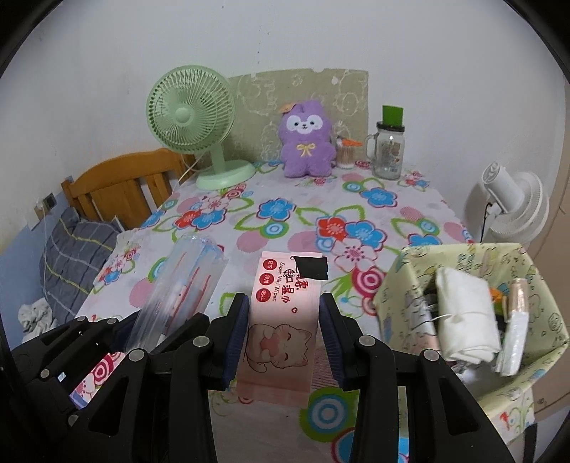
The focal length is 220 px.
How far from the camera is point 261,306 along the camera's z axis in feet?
0.387

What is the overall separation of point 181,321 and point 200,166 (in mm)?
677

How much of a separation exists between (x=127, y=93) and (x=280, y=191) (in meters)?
0.701

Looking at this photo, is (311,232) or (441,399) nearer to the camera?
(441,399)

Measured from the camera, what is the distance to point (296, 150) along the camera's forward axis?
49.3 cm

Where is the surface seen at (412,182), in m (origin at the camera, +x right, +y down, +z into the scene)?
(0.330, -0.158, 0.475)

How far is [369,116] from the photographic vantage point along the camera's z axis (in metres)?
0.516

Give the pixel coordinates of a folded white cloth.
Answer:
(467, 321)

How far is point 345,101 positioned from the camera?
50.1 centimetres

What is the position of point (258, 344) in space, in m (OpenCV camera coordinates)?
(-0.013, 0.053, 0.107)

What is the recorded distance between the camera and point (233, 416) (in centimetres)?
15.7

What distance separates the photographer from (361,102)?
49.3 cm

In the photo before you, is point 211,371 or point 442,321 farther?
point 442,321

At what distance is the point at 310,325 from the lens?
11.0 centimetres

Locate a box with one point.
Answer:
(534, 271)

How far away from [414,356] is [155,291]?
0.149 m

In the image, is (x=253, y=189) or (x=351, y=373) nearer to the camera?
(x=351, y=373)

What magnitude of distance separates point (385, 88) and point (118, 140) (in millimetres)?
953

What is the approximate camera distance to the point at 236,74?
479 millimetres
